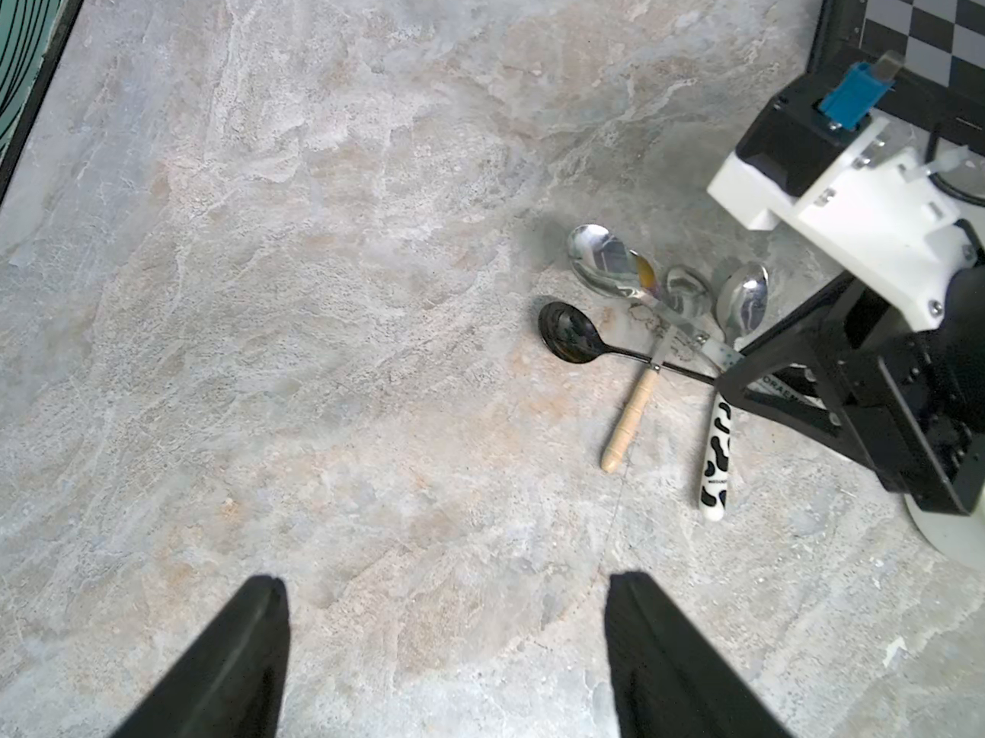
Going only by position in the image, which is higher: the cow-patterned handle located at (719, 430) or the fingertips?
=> The cow-patterned handle located at (719, 430)
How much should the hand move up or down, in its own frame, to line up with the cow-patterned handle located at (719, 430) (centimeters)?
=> Down 13.7 cm
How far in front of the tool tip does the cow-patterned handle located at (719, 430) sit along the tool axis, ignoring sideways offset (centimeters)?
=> 21.0 cm
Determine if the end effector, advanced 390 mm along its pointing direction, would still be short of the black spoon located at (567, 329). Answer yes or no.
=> No
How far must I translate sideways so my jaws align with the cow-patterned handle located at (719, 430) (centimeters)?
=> Right 18.2 cm
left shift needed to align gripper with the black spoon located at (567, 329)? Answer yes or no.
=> No
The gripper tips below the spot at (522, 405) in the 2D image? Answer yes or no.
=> Yes
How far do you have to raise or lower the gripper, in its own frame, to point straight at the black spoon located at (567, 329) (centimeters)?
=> Down 8.8 cm
